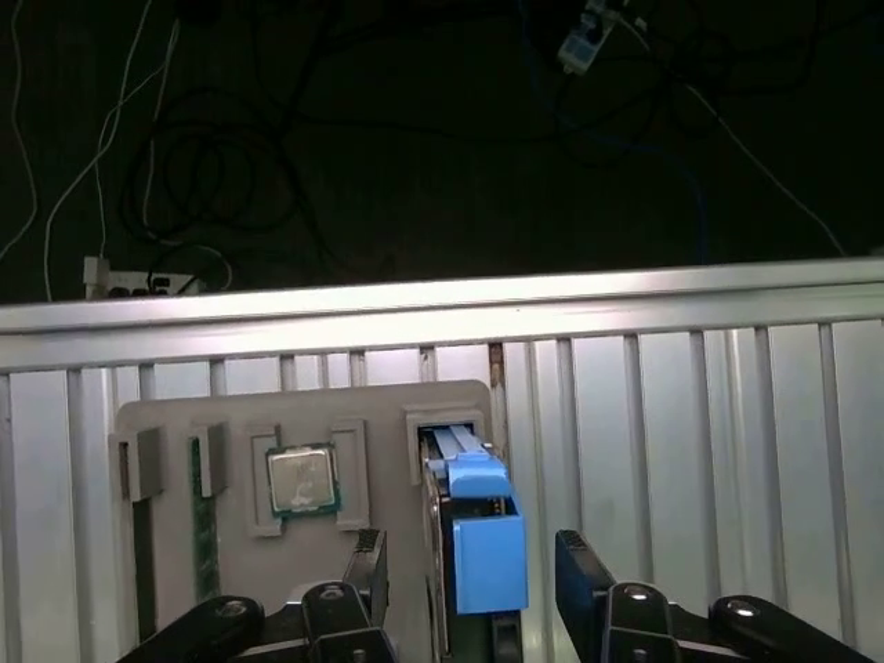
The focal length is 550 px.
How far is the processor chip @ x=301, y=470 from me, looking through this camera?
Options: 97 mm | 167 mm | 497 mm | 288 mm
288 mm
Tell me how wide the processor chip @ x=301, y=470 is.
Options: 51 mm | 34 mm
34 mm
